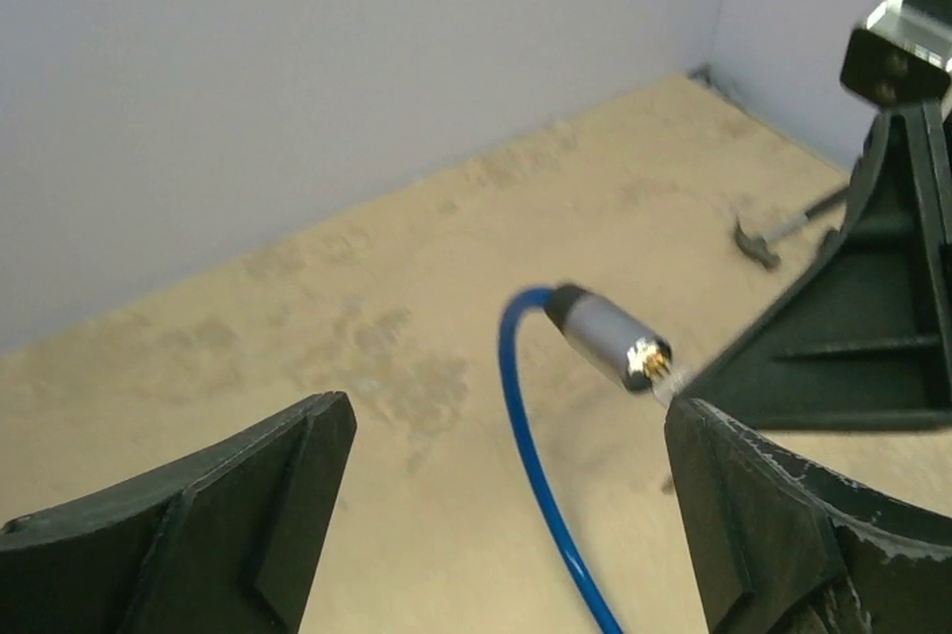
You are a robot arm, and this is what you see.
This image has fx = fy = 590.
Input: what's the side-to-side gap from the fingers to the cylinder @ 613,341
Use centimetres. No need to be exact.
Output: right 4
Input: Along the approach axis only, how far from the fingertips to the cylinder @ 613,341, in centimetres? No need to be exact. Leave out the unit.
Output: 6
